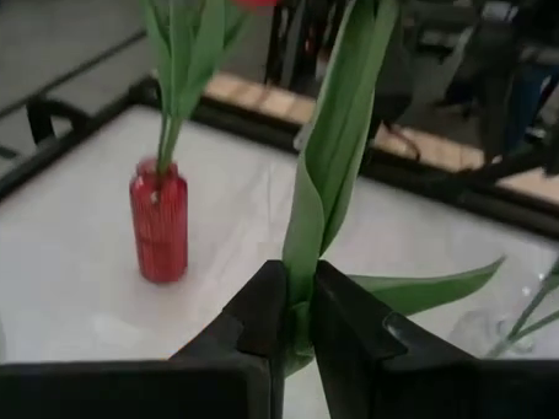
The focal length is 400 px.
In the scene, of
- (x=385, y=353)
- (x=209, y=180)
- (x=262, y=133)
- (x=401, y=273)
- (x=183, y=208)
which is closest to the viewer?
(x=385, y=353)

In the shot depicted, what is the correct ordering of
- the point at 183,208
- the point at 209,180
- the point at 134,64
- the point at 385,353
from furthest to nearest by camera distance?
the point at 134,64 > the point at 209,180 > the point at 183,208 > the point at 385,353

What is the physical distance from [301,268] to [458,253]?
1.554 ft

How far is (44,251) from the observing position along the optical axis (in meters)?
0.415

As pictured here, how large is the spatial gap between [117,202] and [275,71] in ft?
7.271

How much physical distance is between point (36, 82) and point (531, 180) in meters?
2.489

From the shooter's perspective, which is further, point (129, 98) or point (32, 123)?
point (129, 98)

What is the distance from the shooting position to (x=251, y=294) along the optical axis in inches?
3.29

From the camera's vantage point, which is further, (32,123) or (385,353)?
(32,123)

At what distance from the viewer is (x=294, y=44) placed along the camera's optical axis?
182.9 centimetres

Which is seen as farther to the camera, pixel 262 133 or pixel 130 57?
pixel 130 57

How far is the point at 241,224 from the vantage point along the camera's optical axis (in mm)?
496

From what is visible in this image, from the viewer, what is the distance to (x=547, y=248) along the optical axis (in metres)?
0.549

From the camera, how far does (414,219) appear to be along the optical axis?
552mm

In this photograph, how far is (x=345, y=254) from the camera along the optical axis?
0.485m

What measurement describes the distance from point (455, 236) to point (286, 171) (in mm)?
246

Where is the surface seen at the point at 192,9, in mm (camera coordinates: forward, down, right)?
(252, -128, -56)

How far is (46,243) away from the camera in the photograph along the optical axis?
1.390 feet

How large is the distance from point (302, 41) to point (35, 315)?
1787mm

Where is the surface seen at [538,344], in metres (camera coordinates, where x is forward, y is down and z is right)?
(0.433, 0.144, 0.276)

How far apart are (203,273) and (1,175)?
283mm

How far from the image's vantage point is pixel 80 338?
1.161 feet

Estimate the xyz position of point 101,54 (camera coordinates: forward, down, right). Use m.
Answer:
(2.594, -1.034, -1.190)
